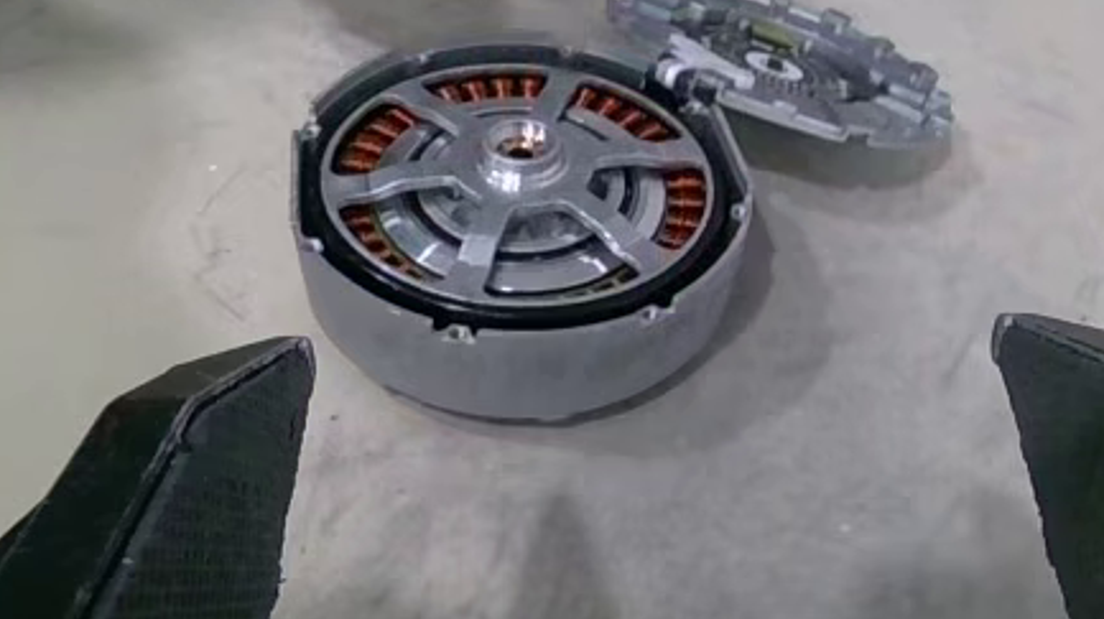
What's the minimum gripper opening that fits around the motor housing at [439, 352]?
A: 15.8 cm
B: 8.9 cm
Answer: B
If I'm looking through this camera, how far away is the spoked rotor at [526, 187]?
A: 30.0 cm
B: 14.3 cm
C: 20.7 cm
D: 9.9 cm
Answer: C
